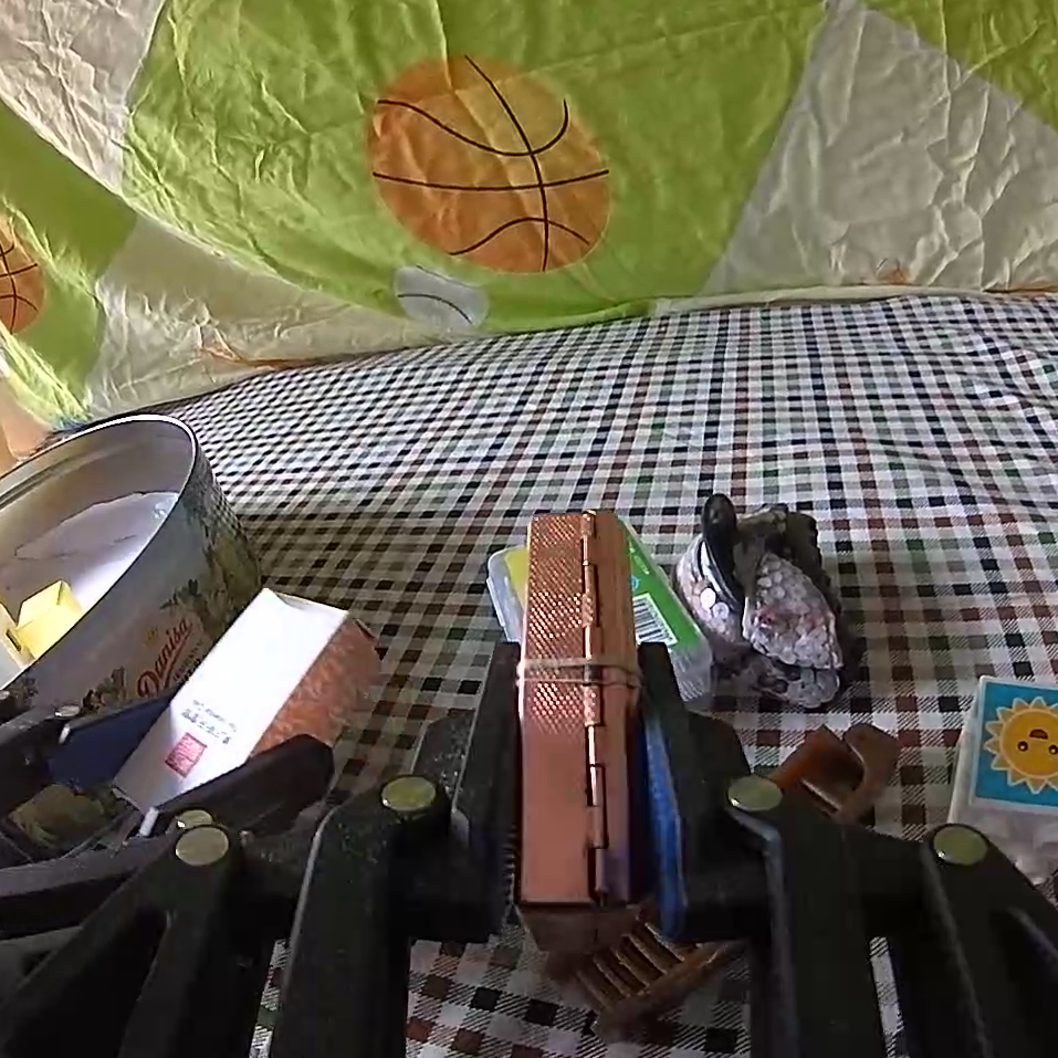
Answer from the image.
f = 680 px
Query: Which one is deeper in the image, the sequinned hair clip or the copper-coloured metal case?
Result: the sequinned hair clip
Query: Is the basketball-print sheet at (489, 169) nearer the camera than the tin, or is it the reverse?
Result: the tin
